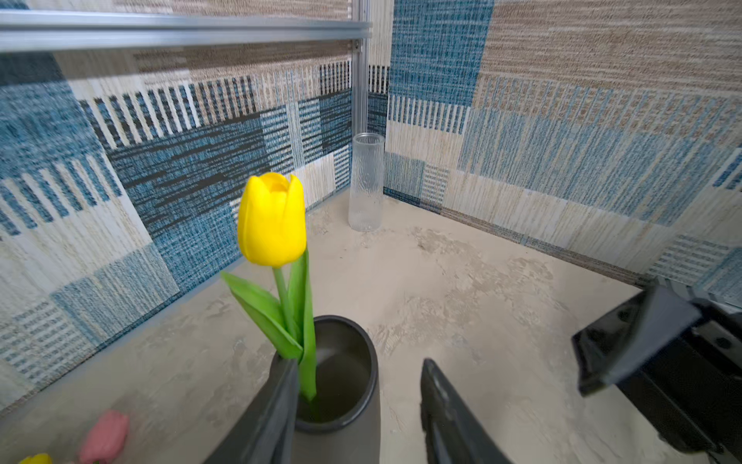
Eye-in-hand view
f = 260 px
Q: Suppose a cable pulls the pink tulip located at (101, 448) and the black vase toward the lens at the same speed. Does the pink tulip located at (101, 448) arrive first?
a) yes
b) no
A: b
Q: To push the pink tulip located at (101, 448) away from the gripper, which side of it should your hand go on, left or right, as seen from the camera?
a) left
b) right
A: b
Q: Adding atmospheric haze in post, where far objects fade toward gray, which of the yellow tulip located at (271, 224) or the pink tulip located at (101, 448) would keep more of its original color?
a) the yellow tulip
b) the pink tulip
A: a
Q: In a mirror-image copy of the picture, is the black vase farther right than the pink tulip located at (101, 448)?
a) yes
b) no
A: b
